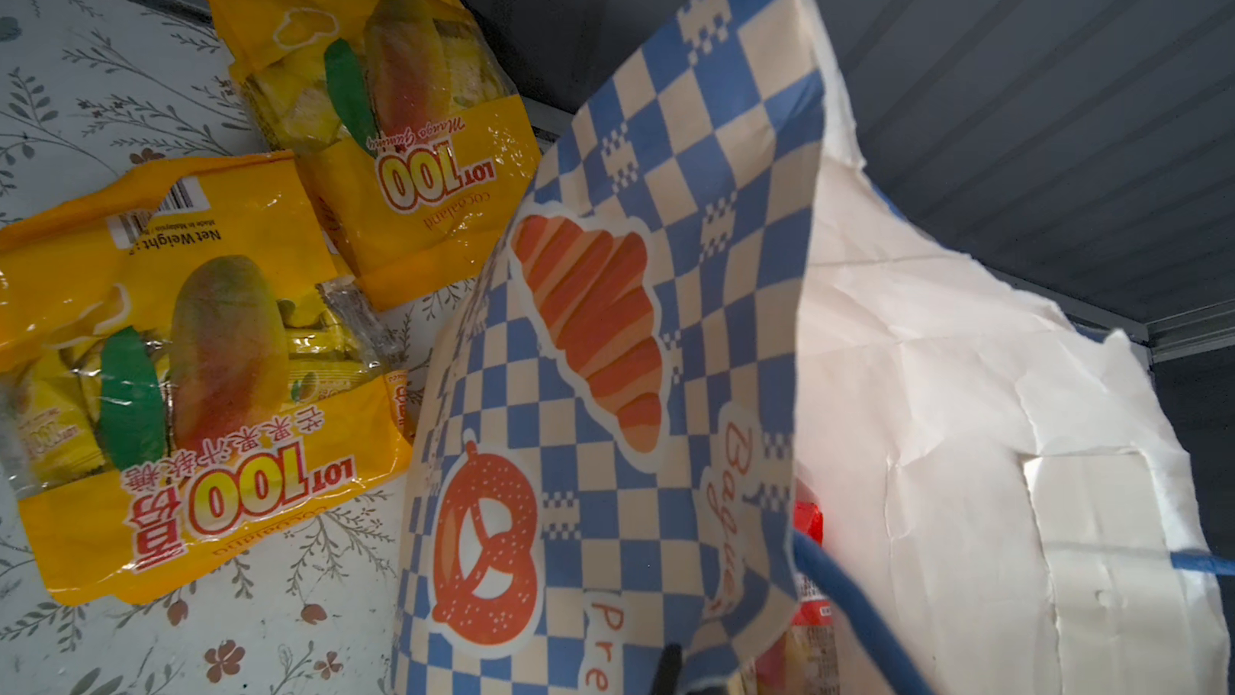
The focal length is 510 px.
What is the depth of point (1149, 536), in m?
0.205
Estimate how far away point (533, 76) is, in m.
0.388
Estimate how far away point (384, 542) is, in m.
0.290
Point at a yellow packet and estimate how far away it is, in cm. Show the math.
Location: (123, 369)
Edges: (95, 194), (254, 542)
Apparent size = sqrt((254 - 95)**2 + (542 - 194)**2) = 383 px
Physical size ~ 16.2 cm
Depth = focal length * physical size / apparent size = 510 * 16.2 / 383 = 21.6 cm
